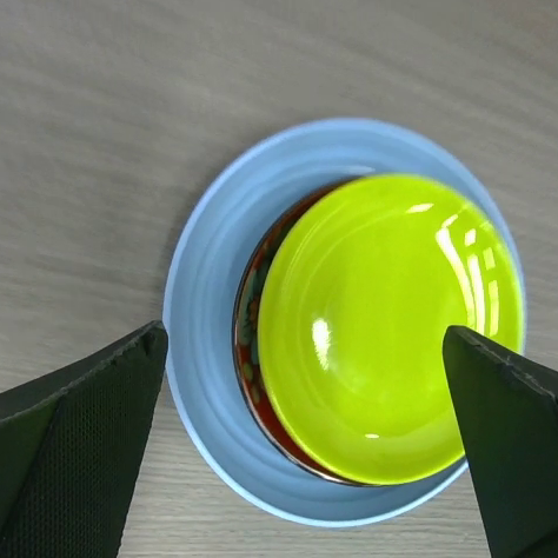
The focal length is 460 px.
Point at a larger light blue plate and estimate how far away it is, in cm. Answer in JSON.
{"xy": [307, 157], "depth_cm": 23.0}
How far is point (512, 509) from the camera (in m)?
0.10
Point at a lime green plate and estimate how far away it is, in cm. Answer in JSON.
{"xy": [393, 260], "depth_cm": 23.1}
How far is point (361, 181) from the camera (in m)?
0.21
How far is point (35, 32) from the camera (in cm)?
20.4
